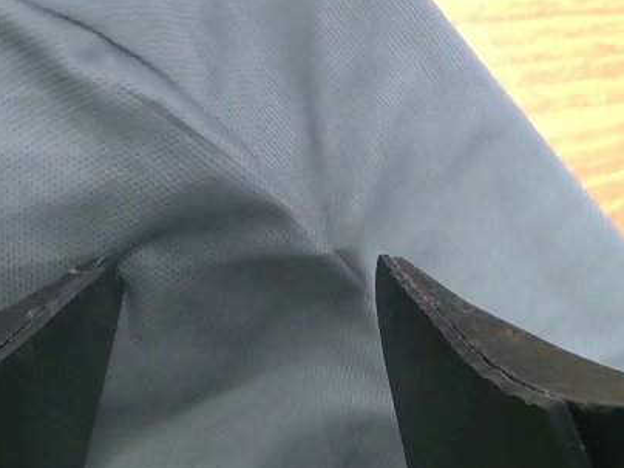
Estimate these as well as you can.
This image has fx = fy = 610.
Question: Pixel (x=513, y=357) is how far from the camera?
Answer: 0.087 meters

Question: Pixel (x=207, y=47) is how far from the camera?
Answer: 0.150 meters

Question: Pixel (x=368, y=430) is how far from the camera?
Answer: 0.186 meters

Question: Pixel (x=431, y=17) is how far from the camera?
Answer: 0.167 meters

